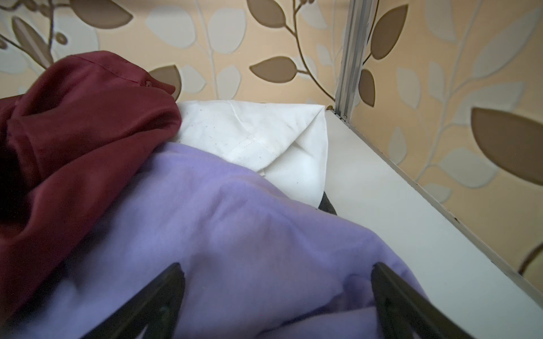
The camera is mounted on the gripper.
### What's the remaining forward stroke to the fabric at [270, 138] in m? A rough figure will do.
0.10

### Is the cloth at [234, 236] positioned to the left or right of the gripper in this frame?
left

### In the end effector's frame, what displacement reaches the dark red garment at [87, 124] in m? A rough figure will do. Positive means right and down and forward.
(-0.14, -0.05, +0.08)

### From the wrist camera's point of view, how high or low is the fabric at [270, 138] relative to the gripper's aim in m? A rough figure will do. Positive means down.
-0.03

